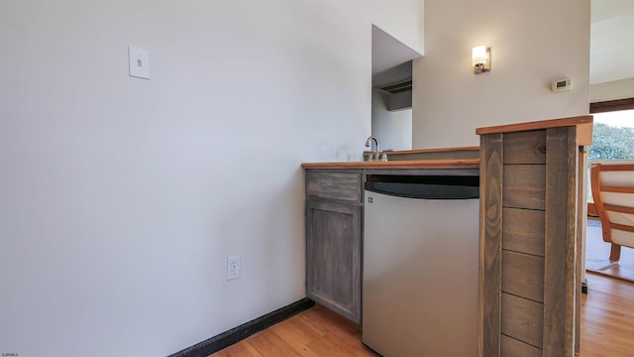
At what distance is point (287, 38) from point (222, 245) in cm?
121

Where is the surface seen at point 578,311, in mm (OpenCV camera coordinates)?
(1078, 550, 1110)

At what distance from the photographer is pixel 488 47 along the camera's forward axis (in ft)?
7.91

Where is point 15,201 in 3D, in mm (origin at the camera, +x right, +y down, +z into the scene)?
(-950, 73, 847)

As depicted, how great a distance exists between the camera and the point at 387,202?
1.16m

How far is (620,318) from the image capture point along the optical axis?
1.50 metres

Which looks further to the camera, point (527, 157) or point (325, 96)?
point (325, 96)

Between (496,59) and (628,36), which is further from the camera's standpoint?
(628,36)

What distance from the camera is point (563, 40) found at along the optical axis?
80.4 inches

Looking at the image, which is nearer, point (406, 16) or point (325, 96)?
point (325, 96)

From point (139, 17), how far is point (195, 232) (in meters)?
0.91

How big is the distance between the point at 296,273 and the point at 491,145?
48.8 inches

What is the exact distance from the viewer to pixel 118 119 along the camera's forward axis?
1.02 m

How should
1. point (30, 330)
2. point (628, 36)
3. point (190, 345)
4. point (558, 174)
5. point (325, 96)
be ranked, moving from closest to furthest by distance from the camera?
point (558, 174) < point (30, 330) < point (190, 345) < point (325, 96) < point (628, 36)

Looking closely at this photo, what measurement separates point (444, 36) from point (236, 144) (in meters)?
2.44

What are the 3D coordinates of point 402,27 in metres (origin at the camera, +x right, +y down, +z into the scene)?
(0.79, -1.40, 2.49)

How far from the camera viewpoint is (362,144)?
6.98ft

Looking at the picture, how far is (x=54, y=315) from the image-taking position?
92 centimetres

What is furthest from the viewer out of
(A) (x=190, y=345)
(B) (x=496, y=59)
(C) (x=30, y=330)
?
(B) (x=496, y=59)

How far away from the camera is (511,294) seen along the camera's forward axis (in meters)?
0.78

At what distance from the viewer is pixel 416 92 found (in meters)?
2.91

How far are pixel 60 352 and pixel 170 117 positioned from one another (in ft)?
3.03

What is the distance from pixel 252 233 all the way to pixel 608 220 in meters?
2.76
